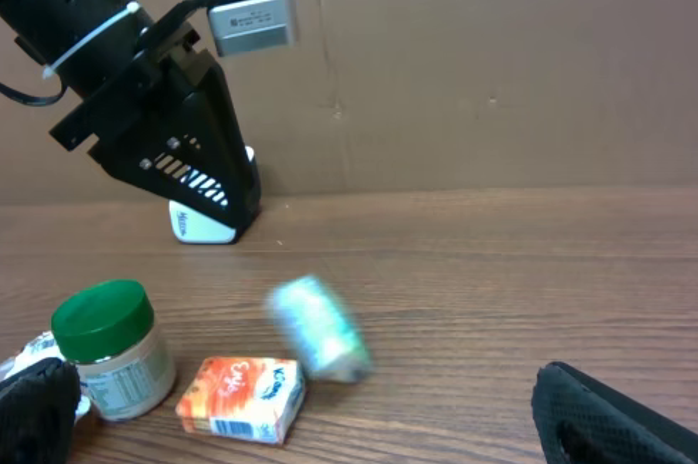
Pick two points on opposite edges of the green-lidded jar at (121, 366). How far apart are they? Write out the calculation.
True size ≈ 10.1 cm
Opposite edges: (88, 288), (142, 413)
Size in pixels = sqrt((142 - 88)^2 + (413 - 288)^2) = 136 px
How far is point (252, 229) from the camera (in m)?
0.60
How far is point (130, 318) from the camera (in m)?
0.31
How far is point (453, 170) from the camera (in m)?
0.60
